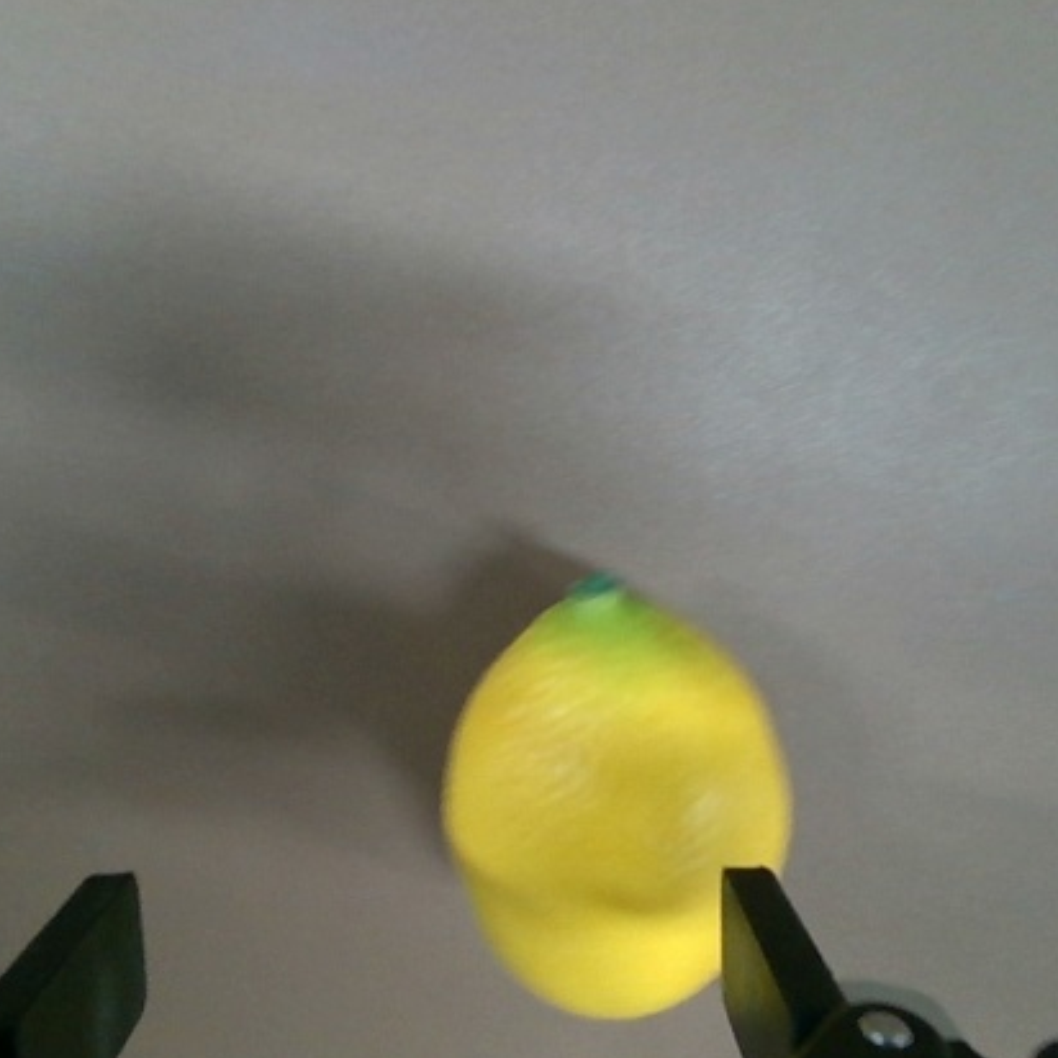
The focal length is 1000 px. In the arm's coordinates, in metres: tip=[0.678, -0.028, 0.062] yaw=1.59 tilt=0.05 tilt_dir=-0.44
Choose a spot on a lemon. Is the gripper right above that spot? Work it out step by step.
Lemon: pixel (617, 810)
Spot straight below the gripper: (439, 844)
Offset right in the image ≈ 0.030 m
Offset up in the image ≈ 0.011 m
Image right, in the arm's axes = (cos(yaw), sin(yaw)) = (cos(1.59), sin(1.59)) = (-0.019, 1.000)
Image up, in the arm's axes = (-sin(yaw), cos(yaw)) = (-1.000, -0.019)
Move = offset right × image right + offset up × image up = 0.030 × (-0.019, 1.000) + 0.011 × (-1.000, -0.019) = (-0.012, 0.030) m
Goal = tip + move = (0.678, -0.028) + (-0.012, 0.030) = (0.666, 0.002) m
Distance to move = √((-0.012)² + 0.030²) = 0.032 m
Lined up (within 0.02 m)? 0.032 ≥ 0.02, so no
